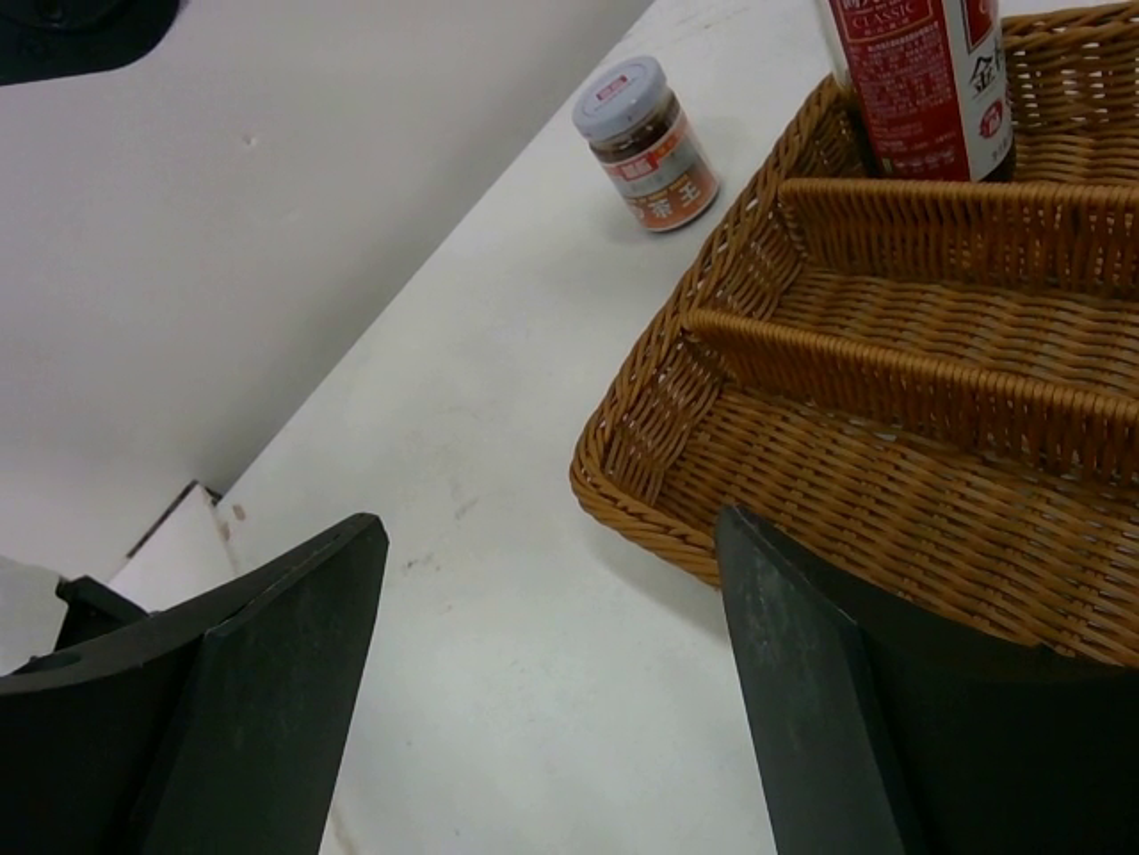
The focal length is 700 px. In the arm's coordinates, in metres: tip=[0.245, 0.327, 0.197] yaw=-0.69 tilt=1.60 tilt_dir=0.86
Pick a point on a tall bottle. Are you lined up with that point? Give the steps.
Tall bottle: at (919, 63)
Spot straight below the gripper: (807, 745)
Offset right in the picture ≈ 0.129 m
Offset up in the picture ≈ 0.200 m
Picture right, in the arm's axes = (cos(yaw), sin(yaw)) = (cos(-0.69), sin(-0.69)) = (0.771, -0.637)
Picture up, in the arm's axes = (-sin(yaw), cos(yaw)) = (0.637, 0.771)
Move = offset right × picture right + offset up × picture up = 0.129 × (0.771, -0.637) + 0.200 × (0.637, 0.771) = (0.227, 0.072) m
Goal = tip + move = (0.245, 0.327) + (0.227, 0.072) = (0.472, 0.399) m
Length of the move = √(0.227² + 0.072²) = 0.238 m
Lined up (within 0.02 m)? 0.238 ≥ 0.02, so no
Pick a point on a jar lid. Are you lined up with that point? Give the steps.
Jar lid: at (627, 93)
Spot straight below the gripper: (807, 745)
Offset right in the picture ≈ 0.006 m (measured in the arm's xy plane; from this camera angle, the point appears left of the landing spot)
Offset up in the picture ≈ 0.342 m
Picture right, in the arm's axes = (cos(yaw), sin(yaw)) = (cos(-0.69), sin(-0.69)) = (0.771, -0.637)
Picture up, in the arm's axes = (-sin(yaw), cos(yaw)) = (0.637, 0.771)
Move = offset right × picture right + offset up × picture up = 0.006 × (0.771, -0.637) + 0.342 × (0.637, 0.771) = (0.222, 0.260) m
Goal = tip + move = (0.245, 0.327) + (0.222, 0.260) = (0.467, 0.587) m
Length of the move = √(0.222² + 0.260²) = 0.342 m
Lined up (within 0.02 m)? 0.342 ≥ 0.02, so no
